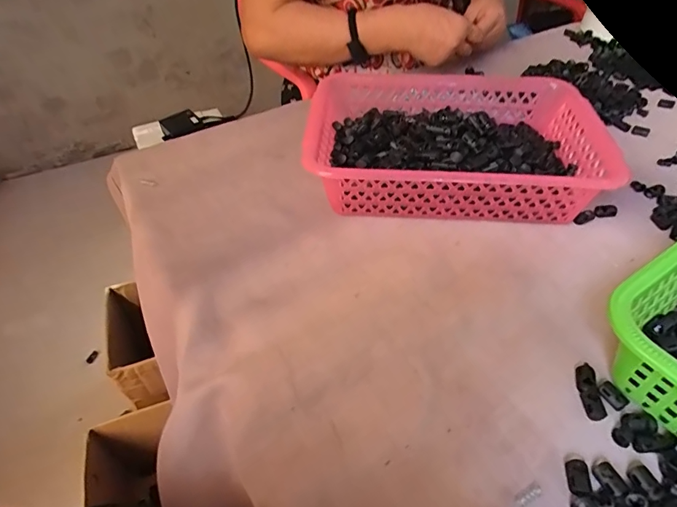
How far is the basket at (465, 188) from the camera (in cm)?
49.0
